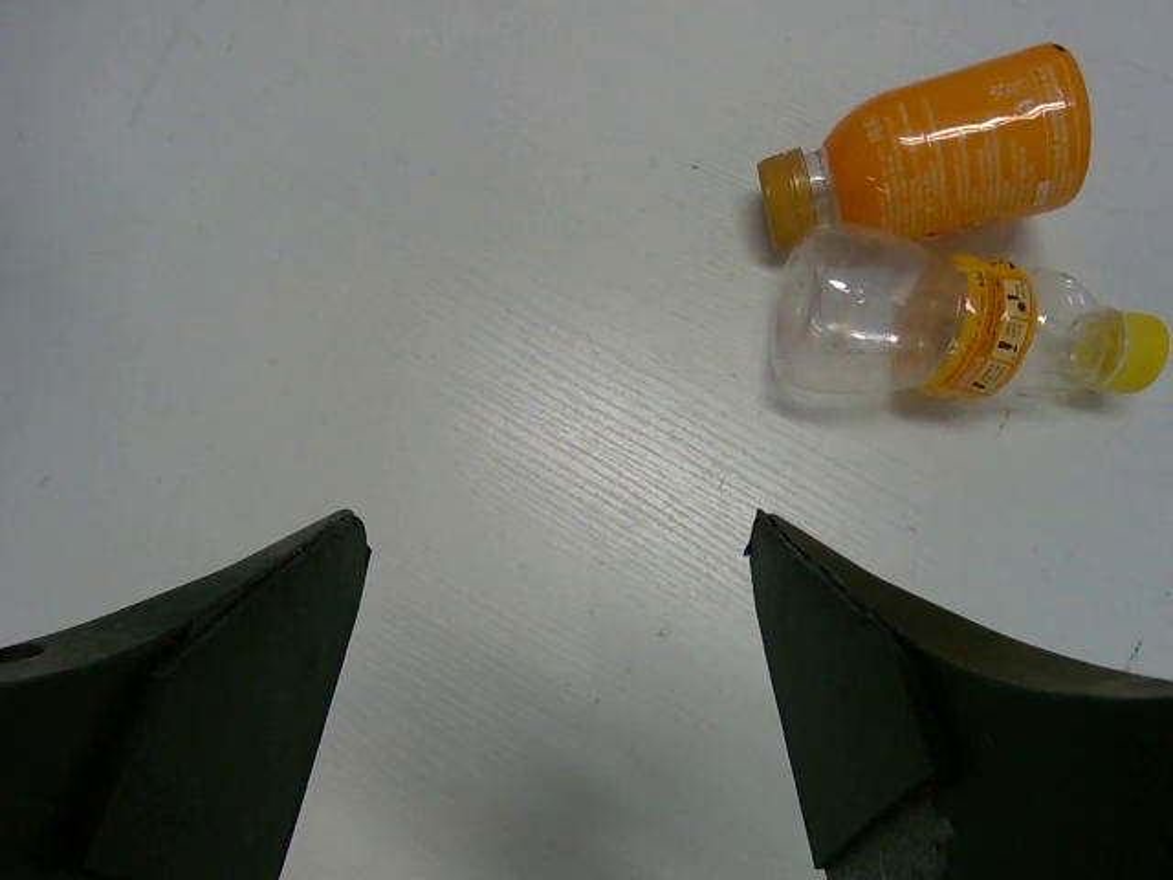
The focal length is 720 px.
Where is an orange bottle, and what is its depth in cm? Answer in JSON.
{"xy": [979, 145], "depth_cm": 26.3}
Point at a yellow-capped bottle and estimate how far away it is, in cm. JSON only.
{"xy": [882, 316], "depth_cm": 26.3}
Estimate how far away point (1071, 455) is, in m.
0.300
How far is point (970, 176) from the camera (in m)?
0.268
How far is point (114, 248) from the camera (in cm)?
35.8
